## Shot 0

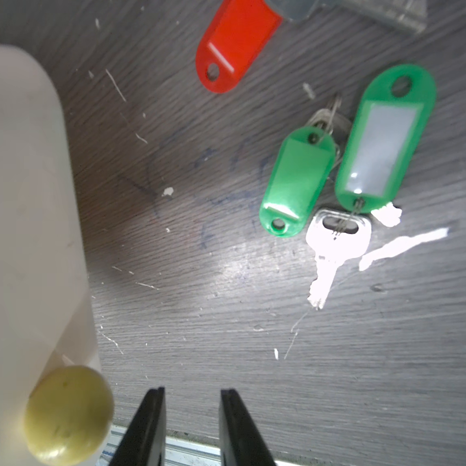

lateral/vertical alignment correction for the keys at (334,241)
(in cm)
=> right: 6.2 centimeters / up: 3.3 centimeters
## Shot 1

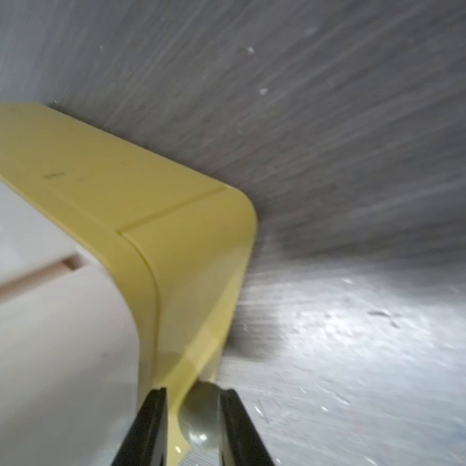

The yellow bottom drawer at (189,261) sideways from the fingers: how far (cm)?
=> left: 0.4 centimeters
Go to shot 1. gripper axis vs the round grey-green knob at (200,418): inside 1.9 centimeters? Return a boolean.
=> false
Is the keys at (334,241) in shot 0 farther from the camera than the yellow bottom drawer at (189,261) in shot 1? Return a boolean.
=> true
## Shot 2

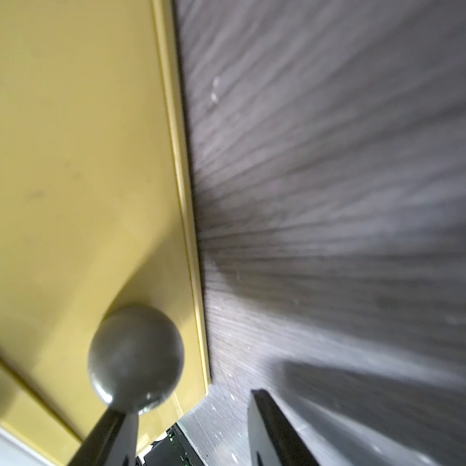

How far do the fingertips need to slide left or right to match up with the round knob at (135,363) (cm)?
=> left: 1.9 centimeters
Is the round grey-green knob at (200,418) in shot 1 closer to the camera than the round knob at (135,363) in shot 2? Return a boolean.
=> false
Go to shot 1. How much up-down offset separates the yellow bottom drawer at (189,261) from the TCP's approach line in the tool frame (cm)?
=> up: 4.3 centimeters
